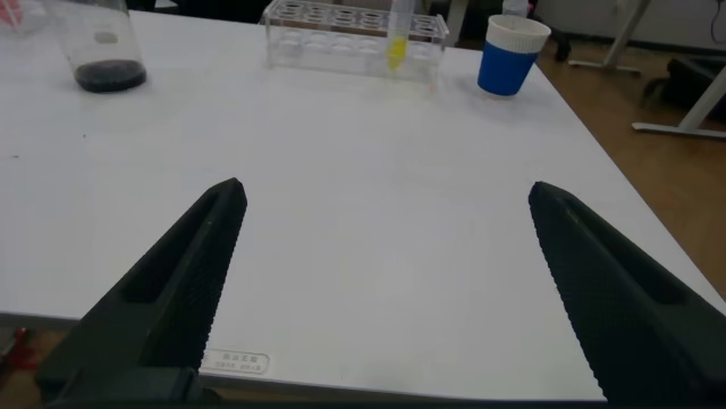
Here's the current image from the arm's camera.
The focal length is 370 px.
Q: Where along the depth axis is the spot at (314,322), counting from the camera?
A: 24.4 cm.
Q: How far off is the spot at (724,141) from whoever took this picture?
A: 207.4 cm.
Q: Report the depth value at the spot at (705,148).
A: 199.6 cm.
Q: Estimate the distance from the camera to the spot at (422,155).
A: 39.7 cm.
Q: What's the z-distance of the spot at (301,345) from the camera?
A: 23.1 cm.
